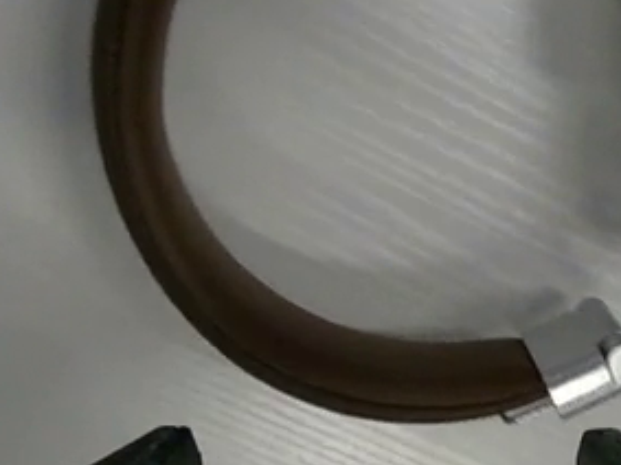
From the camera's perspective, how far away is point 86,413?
23.5 cm

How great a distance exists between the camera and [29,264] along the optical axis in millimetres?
224

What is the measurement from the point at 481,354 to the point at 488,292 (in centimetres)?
2.7

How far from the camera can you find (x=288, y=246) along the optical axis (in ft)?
0.754

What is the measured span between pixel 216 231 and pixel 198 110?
0.030m

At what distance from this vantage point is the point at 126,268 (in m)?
0.227

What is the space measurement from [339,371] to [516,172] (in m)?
0.074

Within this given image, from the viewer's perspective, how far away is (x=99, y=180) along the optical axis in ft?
0.726

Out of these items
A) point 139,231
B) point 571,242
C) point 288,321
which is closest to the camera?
point 139,231

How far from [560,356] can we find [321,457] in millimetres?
78

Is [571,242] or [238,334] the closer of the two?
[238,334]

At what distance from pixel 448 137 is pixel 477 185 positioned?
0.60 inches

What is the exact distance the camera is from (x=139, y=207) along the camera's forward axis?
19.0 centimetres

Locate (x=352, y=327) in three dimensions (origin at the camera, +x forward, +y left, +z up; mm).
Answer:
(233, -12, -26)

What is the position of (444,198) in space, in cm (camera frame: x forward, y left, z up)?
(23.1, -3.6, 0.9)

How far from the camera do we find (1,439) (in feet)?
0.769

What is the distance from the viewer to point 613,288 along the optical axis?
0.243 meters

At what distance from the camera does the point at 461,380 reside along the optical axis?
0.211m

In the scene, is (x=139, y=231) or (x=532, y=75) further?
(x=532, y=75)

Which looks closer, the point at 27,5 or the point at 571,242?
the point at 27,5

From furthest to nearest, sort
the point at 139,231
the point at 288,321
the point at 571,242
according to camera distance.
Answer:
the point at 571,242
the point at 288,321
the point at 139,231

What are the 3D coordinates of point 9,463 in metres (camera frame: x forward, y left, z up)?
(0.236, 0.081, -0.063)

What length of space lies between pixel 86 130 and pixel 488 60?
0.101 metres
